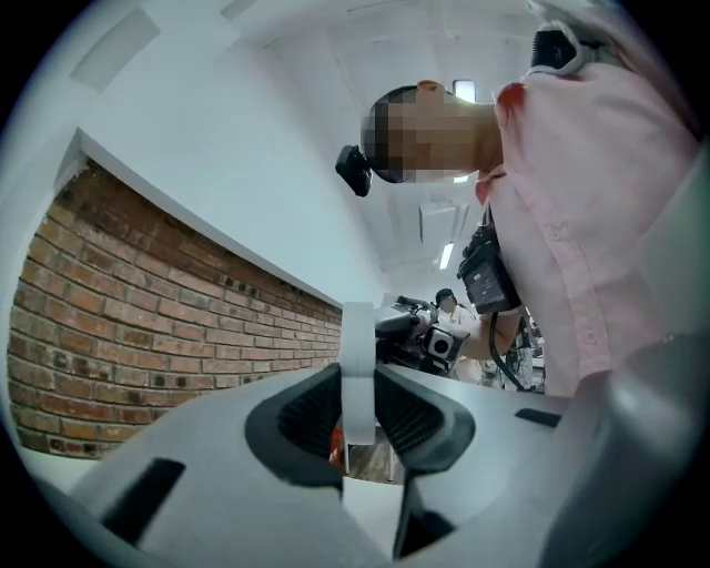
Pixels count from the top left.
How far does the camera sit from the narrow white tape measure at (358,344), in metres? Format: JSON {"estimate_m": 0.11}
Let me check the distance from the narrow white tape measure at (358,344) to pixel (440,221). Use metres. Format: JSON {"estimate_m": 3.17}
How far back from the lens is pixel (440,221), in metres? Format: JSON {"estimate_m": 2.65}
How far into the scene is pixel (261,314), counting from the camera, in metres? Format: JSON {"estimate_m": 0.74}
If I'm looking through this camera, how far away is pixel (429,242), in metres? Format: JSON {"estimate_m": 3.19}
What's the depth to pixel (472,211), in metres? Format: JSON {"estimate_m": 2.45}
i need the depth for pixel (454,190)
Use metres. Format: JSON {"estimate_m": 2.13}
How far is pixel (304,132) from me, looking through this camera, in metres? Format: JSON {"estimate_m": 1.09}
